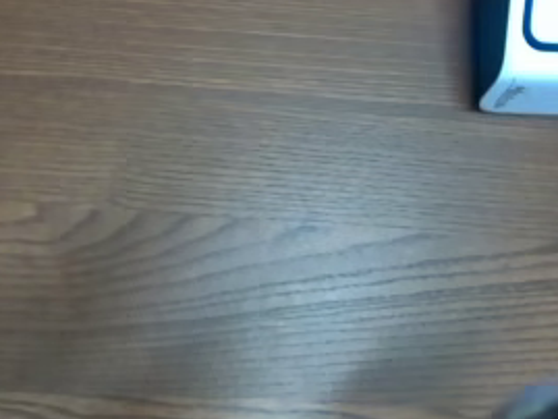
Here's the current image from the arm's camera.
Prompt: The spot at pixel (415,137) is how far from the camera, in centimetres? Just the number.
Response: 48.3

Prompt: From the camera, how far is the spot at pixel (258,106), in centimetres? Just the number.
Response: 47.2

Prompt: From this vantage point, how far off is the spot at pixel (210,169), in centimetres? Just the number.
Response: 46.1

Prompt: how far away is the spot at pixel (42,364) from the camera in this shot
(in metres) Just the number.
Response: 0.427

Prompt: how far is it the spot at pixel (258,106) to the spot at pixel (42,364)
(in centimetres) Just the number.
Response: 22.4

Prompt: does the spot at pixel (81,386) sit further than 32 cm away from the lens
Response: Yes

